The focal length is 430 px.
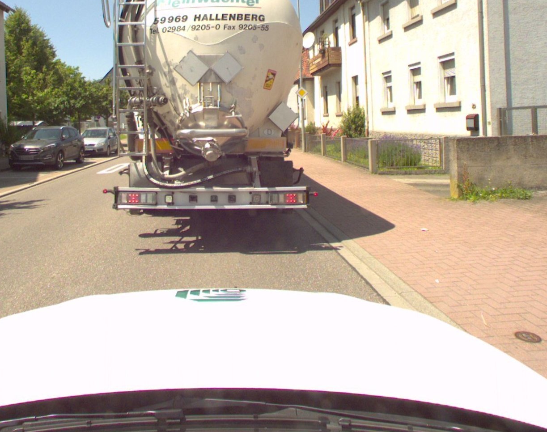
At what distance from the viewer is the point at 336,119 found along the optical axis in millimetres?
25292

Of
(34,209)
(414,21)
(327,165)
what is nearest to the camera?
(34,209)

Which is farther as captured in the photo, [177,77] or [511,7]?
[511,7]

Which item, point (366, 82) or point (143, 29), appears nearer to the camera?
point (143, 29)

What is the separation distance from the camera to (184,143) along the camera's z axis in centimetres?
570

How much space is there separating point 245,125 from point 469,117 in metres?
9.20

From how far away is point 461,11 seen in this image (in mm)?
12389

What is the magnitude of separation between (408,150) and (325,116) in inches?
578

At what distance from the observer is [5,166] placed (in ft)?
51.3

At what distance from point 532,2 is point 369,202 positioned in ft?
25.3

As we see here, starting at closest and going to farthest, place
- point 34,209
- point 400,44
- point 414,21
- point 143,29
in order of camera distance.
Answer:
point 143,29
point 34,209
point 414,21
point 400,44

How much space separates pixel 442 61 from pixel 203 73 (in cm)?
1120

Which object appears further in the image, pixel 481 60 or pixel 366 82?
pixel 366 82

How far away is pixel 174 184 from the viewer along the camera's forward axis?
16.8 feet

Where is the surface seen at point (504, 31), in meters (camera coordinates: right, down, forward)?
(5.81, -4.69, 11.42)

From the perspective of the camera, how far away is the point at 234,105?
5.13 m

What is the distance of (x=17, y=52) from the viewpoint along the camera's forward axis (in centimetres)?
3674

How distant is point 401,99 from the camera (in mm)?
16802

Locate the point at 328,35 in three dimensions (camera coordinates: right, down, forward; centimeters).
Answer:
(315, -1039, 2463)

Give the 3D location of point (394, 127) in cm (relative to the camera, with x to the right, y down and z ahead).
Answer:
(465, -353, 1775)

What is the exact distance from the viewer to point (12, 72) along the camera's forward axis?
1350 inches

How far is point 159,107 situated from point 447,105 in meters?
11.0

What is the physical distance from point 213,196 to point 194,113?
102 centimetres
